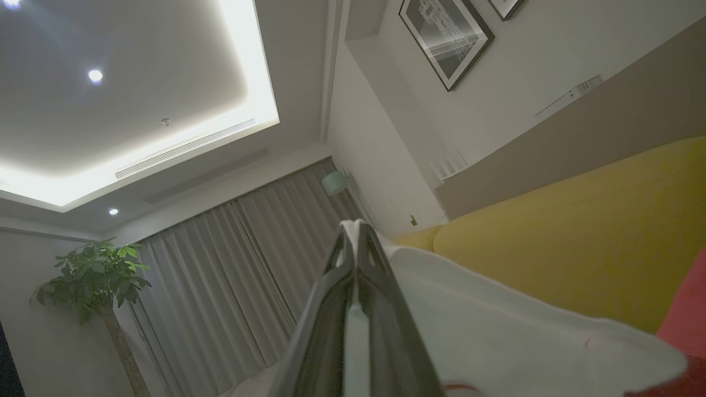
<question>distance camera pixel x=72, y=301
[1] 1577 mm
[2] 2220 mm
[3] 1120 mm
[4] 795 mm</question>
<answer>2</answer>
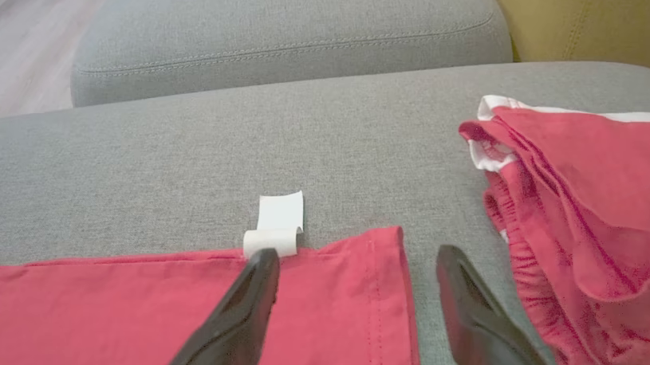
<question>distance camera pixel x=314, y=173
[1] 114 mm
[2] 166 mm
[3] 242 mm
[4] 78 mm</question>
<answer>3</answer>
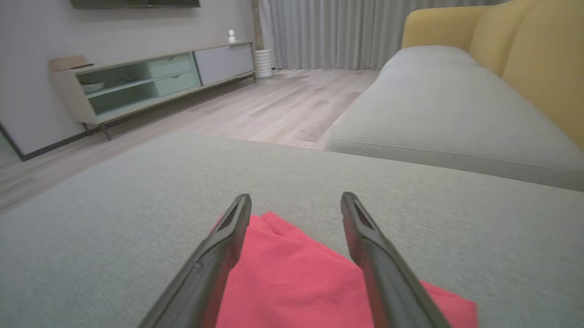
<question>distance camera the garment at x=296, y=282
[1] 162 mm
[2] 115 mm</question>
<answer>1</answer>
